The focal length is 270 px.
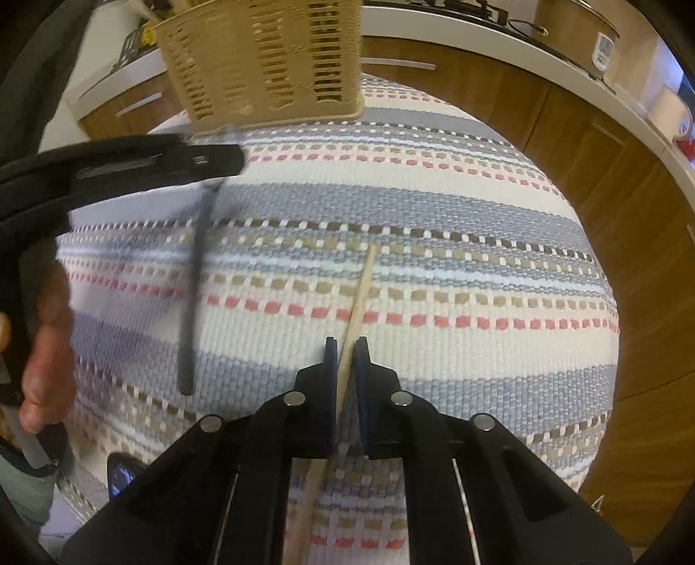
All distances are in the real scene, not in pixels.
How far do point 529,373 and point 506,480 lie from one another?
10.2 centimetres

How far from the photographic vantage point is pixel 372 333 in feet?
0.45

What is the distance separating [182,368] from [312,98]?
9.39 inches

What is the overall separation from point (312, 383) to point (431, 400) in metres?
0.07

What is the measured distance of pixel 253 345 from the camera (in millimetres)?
135

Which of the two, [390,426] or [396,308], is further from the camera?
[396,308]

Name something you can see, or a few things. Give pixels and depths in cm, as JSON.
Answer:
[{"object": "thin wooden chopstick", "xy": [358, 300], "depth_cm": 14.4}]

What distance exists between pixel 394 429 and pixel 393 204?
0.466 feet

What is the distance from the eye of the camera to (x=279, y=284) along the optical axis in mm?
150

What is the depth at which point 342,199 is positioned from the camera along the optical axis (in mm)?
176

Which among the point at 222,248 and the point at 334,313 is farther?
the point at 222,248

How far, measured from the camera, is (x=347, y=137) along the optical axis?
0.685 feet

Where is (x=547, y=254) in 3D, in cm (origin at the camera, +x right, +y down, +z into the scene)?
(14.8, -2.1, 15.5)

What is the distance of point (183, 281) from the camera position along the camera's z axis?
0.501 ft

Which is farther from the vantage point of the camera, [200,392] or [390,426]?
[200,392]

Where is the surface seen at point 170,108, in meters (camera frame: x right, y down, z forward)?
(-0.343, -0.342, 0.354)

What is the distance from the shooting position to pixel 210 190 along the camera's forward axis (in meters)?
0.19

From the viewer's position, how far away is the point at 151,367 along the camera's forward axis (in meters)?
0.13
